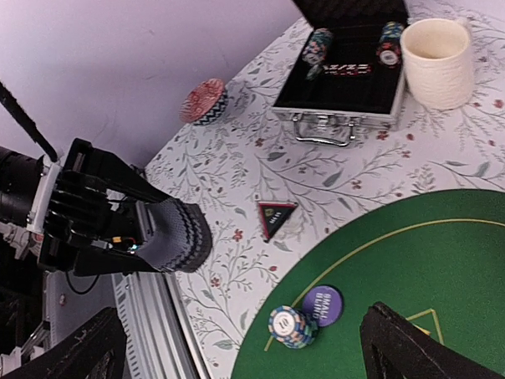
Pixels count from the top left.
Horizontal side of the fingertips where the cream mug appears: right
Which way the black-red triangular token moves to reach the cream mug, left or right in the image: right.
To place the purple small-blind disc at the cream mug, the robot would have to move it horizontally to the right in the image.
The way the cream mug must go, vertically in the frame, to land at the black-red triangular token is down.
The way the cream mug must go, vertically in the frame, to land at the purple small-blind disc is down.
